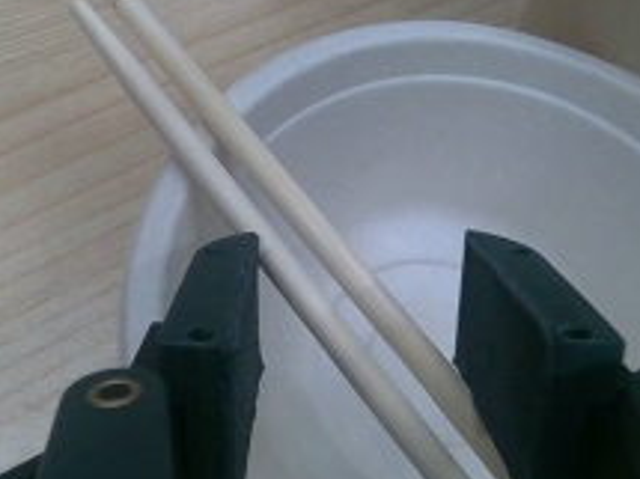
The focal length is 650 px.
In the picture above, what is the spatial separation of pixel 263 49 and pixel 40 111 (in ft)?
0.222

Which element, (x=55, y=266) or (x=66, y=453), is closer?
(x=66, y=453)

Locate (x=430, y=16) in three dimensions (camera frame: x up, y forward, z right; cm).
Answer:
(7.3, 21.4, 3.6)

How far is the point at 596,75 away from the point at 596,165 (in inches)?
0.85

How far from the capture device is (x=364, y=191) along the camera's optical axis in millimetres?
166

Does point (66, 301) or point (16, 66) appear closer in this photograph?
point (66, 301)

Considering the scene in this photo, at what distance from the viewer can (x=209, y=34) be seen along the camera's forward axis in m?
0.197

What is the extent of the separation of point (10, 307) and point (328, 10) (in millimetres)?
132

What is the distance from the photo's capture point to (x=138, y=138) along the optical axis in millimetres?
176

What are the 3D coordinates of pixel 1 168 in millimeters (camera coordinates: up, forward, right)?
(19, 166, -84)

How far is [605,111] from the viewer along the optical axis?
0.152 meters

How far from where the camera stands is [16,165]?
16.7cm

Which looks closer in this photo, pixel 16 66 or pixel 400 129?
pixel 400 129

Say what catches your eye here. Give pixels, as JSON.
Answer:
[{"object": "white foam bowl", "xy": [587, 191]}]

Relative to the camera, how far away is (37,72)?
18.1cm

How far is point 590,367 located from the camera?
0.235 ft

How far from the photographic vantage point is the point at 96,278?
0.157 meters

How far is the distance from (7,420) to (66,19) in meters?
0.119
